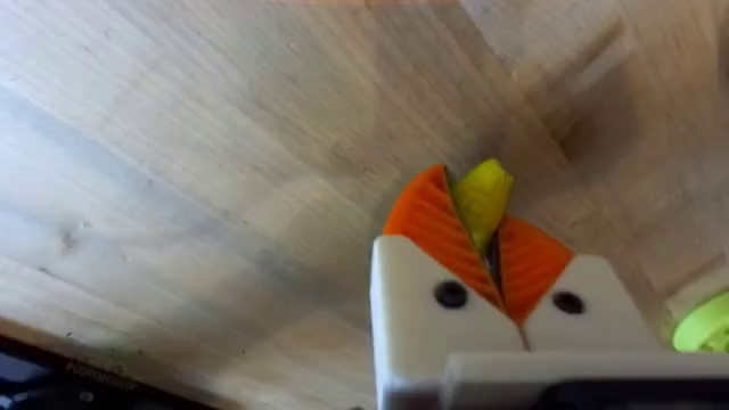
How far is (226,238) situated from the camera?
0.218m

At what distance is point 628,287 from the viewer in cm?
27.9

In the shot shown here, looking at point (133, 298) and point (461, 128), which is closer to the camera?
point (461, 128)

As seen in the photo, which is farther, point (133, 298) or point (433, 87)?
point (133, 298)

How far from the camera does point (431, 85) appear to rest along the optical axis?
0.192 m

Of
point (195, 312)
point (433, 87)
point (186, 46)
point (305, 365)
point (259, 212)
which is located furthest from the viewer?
point (305, 365)

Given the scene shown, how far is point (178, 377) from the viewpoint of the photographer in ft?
0.878

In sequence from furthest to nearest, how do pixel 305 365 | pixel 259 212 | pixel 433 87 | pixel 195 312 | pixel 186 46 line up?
pixel 305 365 > pixel 195 312 > pixel 259 212 > pixel 433 87 > pixel 186 46

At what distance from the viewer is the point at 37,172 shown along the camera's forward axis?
188 mm

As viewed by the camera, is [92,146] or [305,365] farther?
[305,365]

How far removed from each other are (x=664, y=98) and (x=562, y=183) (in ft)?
0.208

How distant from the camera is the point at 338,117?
0.193m

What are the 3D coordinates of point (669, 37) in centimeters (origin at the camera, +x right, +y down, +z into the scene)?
(14.5, -8.1, 19.5)

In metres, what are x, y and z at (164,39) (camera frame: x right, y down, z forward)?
(-0.078, -0.068, 0.165)

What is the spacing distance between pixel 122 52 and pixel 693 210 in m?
0.315

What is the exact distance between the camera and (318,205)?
215 mm

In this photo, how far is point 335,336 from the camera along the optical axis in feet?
0.872

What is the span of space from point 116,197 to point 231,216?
0.054m

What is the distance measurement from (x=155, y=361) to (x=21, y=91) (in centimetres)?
16.8

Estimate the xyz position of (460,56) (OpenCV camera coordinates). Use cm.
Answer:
(4.5, -6.9, 18.6)

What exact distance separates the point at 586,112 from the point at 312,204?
0.481 ft

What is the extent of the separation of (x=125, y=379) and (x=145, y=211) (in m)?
0.131

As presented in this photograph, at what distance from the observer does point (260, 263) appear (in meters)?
0.229
